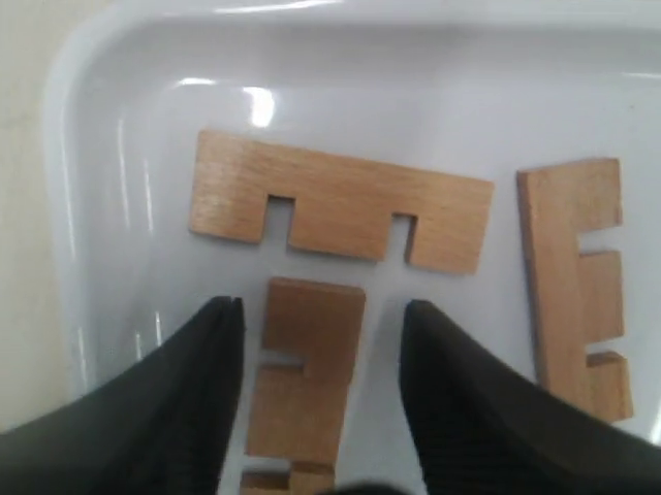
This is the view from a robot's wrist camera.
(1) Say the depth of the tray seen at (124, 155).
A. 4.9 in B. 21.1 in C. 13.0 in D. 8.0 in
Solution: A
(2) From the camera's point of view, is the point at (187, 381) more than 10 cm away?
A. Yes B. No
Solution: B
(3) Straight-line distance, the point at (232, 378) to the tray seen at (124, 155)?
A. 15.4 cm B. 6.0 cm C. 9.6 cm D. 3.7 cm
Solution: B
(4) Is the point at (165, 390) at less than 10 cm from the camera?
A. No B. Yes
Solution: B
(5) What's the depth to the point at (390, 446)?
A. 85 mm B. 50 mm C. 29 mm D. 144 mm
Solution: D
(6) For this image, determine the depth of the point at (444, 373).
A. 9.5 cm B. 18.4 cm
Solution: A
